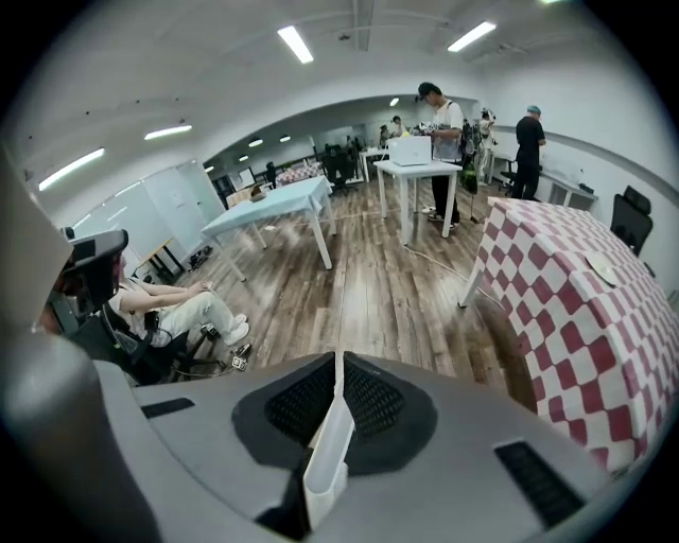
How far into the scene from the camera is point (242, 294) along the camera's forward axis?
159.4 centimetres

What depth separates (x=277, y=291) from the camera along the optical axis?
1502 mm

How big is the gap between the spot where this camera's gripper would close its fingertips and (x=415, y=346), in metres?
0.97

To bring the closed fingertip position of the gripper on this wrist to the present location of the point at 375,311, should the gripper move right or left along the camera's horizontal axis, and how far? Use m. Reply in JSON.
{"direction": "right", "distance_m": 0.271}

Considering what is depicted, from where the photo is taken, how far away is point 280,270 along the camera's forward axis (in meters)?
1.74

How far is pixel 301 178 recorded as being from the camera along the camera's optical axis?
10.083ft

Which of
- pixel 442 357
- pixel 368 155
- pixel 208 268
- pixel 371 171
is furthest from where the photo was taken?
pixel 371 171

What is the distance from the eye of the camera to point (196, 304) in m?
0.86

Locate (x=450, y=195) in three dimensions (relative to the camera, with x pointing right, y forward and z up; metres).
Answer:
(1.051, 1.229, 0.759)

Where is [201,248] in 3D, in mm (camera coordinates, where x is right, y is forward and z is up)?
(-3601, 3426, 732)

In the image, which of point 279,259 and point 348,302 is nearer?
point 348,302

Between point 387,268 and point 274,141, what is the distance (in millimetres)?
5557

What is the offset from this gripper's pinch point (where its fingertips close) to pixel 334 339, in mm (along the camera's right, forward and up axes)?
(-16, 917, -369)

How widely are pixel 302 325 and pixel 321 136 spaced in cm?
543.8

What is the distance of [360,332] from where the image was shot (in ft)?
3.36

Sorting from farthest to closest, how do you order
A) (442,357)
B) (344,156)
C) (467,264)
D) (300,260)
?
(344,156) → (300,260) → (467,264) → (442,357)

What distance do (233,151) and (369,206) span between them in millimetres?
5319

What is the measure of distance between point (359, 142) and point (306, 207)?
15.726ft

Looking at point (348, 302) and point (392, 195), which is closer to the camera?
point (348, 302)

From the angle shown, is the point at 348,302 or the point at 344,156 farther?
the point at 344,156

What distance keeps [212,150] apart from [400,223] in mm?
5368

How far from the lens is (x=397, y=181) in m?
3.41

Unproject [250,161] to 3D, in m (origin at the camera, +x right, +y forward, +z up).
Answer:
(-3.033, 4.466, 3.996)

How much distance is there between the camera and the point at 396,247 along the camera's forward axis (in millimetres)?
1598

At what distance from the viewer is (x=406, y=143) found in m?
1.06

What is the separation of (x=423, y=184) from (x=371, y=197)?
4.513 feet

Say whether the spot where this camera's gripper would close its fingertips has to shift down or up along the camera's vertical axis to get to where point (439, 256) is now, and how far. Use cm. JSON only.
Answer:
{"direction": "up", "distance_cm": 24.6}
